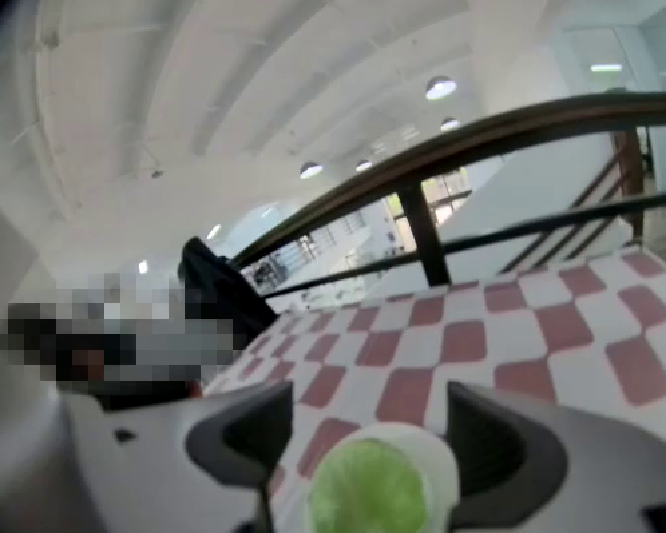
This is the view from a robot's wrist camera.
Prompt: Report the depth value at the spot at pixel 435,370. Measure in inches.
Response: around 8.4 in

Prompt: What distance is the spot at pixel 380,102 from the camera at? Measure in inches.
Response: around 165.2 in

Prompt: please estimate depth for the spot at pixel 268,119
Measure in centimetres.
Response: around 369.1 cm

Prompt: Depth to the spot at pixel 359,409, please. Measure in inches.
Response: around 8.6 in

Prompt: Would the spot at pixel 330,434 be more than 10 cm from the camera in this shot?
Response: yes

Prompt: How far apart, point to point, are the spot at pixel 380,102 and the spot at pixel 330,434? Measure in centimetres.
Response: around 594.0 cm

